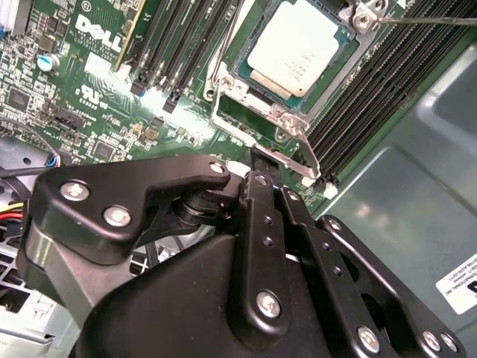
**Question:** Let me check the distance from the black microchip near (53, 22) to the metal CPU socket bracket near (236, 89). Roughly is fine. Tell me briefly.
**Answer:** 11cm or so.

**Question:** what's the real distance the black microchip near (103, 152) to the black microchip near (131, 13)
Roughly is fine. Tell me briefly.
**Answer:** The distance is about 9cm.

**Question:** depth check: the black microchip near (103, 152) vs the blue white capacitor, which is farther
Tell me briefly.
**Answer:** The black microchip, by depth.

